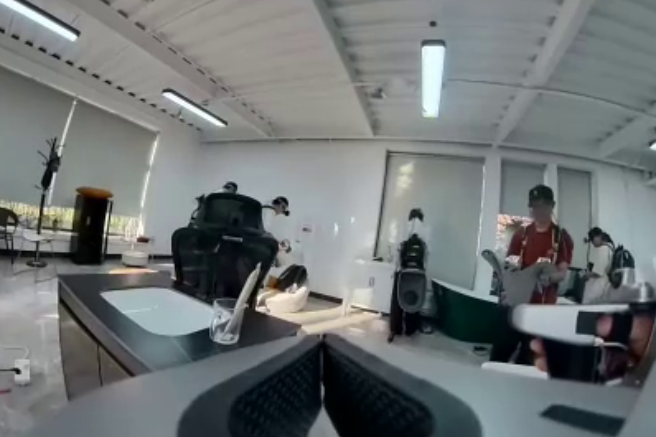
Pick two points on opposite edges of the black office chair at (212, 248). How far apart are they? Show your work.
True size ≈ 46.4 cm
Edges: (173, 266), (262, 227)
Apparent size = √((262 − 173)² + (266 − 227)²) = 97 px
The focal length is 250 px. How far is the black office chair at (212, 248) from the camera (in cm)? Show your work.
Distance from the camera = focal length × true size / apparent size = 250 × 46.4 / 97 = 119.6 cm
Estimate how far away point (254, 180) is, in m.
4.494
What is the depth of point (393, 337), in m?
2.688
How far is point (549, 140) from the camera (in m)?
2.927
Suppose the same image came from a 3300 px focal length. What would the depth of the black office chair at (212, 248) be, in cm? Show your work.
Distance from the camera = focal length × true size / apparent size = 3300 × 46.4 / 97 = 1578.6 cm
